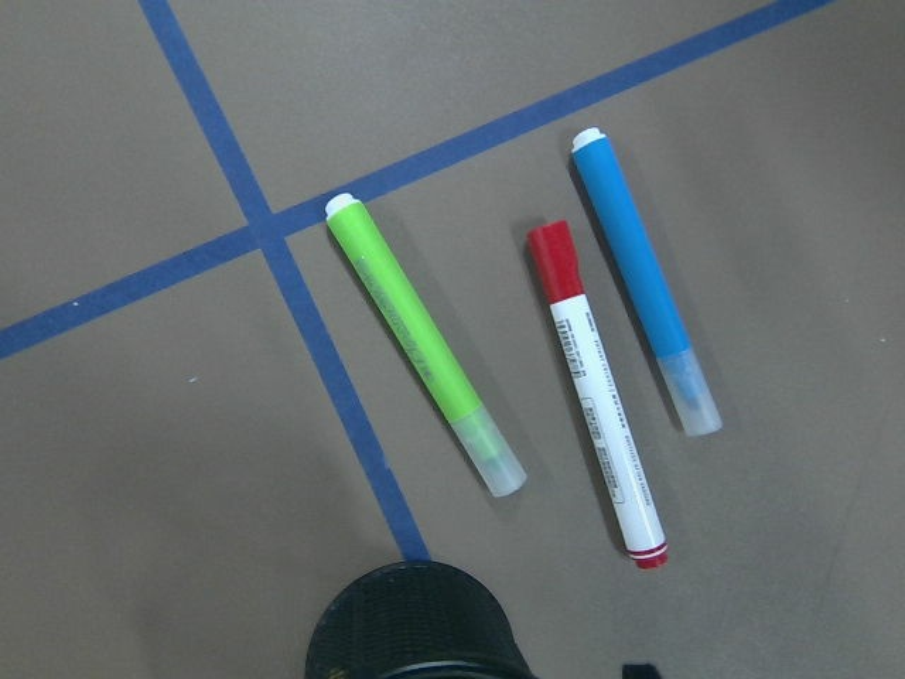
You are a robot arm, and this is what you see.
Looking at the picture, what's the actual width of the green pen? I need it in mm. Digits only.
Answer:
15
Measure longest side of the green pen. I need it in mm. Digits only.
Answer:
132
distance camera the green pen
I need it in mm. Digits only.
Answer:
249
